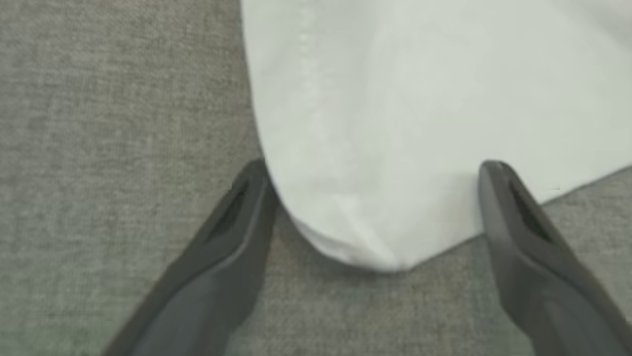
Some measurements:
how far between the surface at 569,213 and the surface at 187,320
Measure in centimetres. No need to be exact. Estimated: 8 cm.
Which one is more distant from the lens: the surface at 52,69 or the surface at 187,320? The surface at 52,69, I'd say.
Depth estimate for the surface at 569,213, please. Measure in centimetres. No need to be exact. I'd say 10 cm.
